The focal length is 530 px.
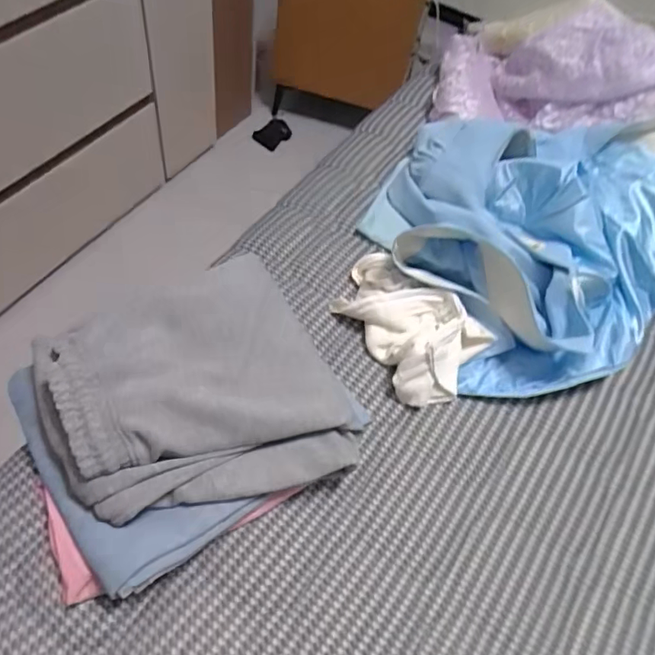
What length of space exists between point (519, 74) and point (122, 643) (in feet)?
3.402

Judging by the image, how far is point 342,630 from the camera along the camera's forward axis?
520mm

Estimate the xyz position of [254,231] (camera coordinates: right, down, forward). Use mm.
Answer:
(-115, -148, 822)

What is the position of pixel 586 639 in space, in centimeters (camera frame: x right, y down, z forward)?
(26.8, 32.6, 56.1)

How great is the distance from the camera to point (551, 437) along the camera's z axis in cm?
68.7

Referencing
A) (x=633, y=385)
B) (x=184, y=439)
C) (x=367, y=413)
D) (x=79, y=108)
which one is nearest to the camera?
(x=184, y=439)

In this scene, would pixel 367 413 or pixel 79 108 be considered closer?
pixel 367 413

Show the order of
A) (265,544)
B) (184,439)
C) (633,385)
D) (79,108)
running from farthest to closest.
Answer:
(79,108), (633,385), (265,544), (184,439)

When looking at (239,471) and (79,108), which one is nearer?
(239,471)

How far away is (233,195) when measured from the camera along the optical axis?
5.216 ft

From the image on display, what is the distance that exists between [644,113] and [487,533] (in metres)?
0.700

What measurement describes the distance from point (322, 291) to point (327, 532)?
0.330 m

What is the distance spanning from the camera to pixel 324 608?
20.84 inches

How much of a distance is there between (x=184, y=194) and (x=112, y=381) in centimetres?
114.2

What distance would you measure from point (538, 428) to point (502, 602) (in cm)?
22.1

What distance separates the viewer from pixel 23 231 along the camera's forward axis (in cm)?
119.6

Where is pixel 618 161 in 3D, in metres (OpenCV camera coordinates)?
(0.439, -0.251, 0.857)

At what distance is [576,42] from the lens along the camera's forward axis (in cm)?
90.7

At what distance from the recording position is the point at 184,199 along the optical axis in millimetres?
1553

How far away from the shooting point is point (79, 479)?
48.6cm

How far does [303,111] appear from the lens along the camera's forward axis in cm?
180.8

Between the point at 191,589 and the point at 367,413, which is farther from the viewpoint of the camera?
the point at 367,413

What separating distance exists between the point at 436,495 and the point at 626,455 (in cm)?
25.6
